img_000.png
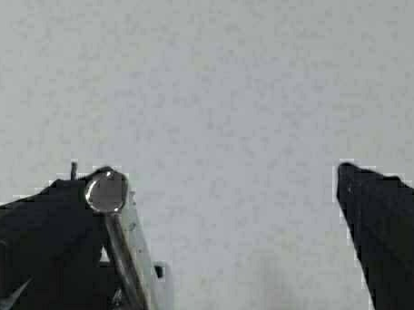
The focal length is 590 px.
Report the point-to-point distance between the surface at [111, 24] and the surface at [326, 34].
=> The estimated distance from the surface at [326, 34] to the surface at [111, 24] is 18.0cm.
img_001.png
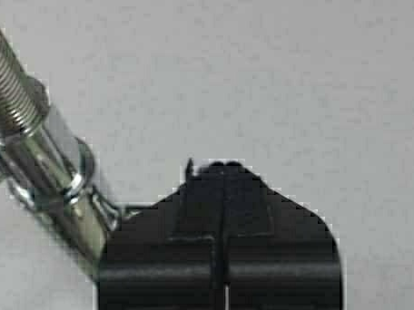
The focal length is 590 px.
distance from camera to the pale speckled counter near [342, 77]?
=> From the viewpoint of this photo, the pale speckled counter near [342, 77] is 59.7cm away.
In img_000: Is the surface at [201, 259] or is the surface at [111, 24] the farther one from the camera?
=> Between the surface at [201, 259] and the surface at [111, 24], the more distant from the lens is the surface at [111, 24].
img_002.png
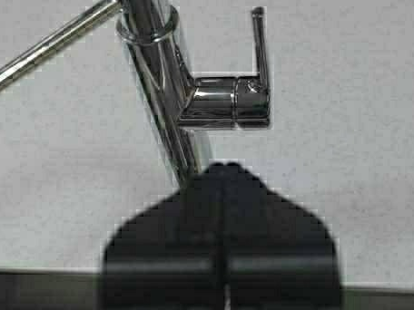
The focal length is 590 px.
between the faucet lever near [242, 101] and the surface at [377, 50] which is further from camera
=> Measured from the camera, the farther of the faucet lever near [242, 101] and the surface at [377, 50] is the surface at [377, 50].
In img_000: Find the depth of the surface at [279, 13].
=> From the lens, the surface at [279, 13] is about 49.0cm away.
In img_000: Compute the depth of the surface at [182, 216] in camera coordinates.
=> From the lens, the surface at [182, 216] is about 40.3cm away.
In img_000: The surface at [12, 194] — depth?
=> Along the camera's viewing axis, the surface at [12, 194] is 41.9cm out.
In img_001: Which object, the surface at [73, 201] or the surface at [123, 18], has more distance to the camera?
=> Given the surface at [73, 201] and the surface at [123, 18], the farther one from the lens is the surface at [123, 18].
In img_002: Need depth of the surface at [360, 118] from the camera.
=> The distance from the camera to the surface at [360, 118] is 61.8cm.
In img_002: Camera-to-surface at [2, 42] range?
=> In camera coordinates, the surface at [2, 42] has a depth of 79.4cm.
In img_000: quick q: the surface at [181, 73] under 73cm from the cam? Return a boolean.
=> true
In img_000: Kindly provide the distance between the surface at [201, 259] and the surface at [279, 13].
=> The Euclidean distance from the surface at [201, 259] to the surface at [279, 13] measures 22.5cm.
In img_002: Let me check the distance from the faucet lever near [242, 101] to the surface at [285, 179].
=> As the crow flies, the faucet lever near [242, 101] to the surface at [285, 179] is 20.1cm.
